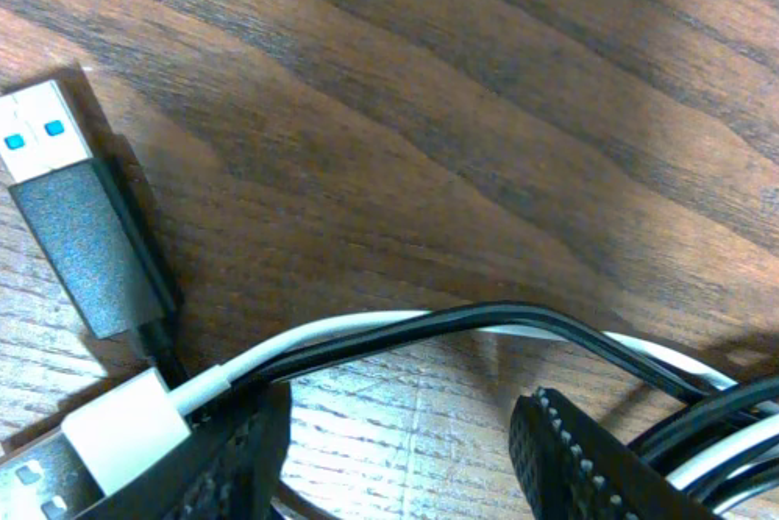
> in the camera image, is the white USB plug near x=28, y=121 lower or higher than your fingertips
higher
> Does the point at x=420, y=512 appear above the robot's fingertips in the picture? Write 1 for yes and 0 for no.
0
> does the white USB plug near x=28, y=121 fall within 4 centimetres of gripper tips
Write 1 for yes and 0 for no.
0
